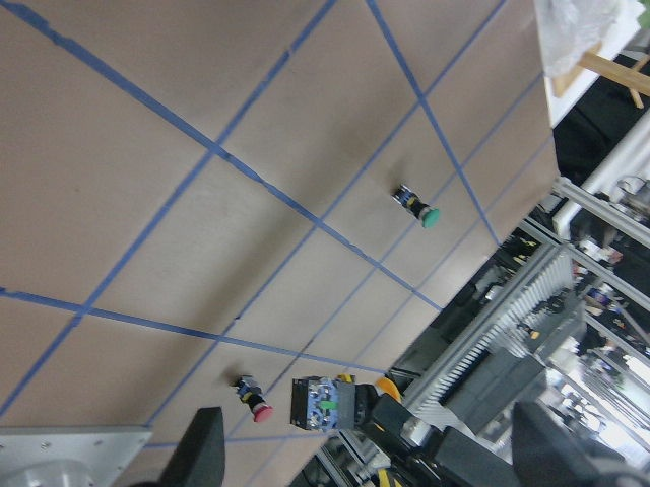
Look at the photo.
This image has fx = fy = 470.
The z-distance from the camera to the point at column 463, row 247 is 833 mm.
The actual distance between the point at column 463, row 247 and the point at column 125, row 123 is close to 601 mm.
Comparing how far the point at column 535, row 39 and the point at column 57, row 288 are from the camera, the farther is the point at column 535, row 39.
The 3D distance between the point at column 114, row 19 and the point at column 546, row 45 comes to 546 mm.
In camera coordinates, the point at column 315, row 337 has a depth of 752 mm.
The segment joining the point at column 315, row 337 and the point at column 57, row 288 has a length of 389 mm.
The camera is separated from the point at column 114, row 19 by 372 mm.
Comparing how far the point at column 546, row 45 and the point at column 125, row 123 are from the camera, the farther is the point at column 546, row 45.
